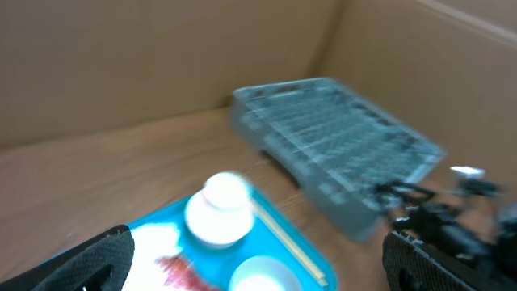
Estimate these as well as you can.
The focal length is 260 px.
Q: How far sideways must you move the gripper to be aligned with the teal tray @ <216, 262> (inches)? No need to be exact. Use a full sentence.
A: The off-center distance of the teal tray @ <216, 262> from the gripper centerline is 3 in to the left.
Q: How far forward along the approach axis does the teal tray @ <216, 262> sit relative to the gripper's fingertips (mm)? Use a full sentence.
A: The gripper's remaining advance to be level with the teal tray @ <216, 262> is 248 mm.
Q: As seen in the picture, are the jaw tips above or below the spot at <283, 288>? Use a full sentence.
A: The jaw tips appear above the spot at <283, 288> in the picture.
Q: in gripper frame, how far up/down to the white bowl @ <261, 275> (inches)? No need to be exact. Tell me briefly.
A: Move the gripper 12 in down.
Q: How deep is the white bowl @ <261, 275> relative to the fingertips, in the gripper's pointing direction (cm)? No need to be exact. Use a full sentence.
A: In the pointing direction, the distance still to close between the jaws and the white bowl @ <261, 275> is 23 cm.
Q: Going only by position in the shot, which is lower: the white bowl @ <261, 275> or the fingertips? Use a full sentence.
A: In the shot, the white bowl @ <261, 275> appears lower than the fingertips.
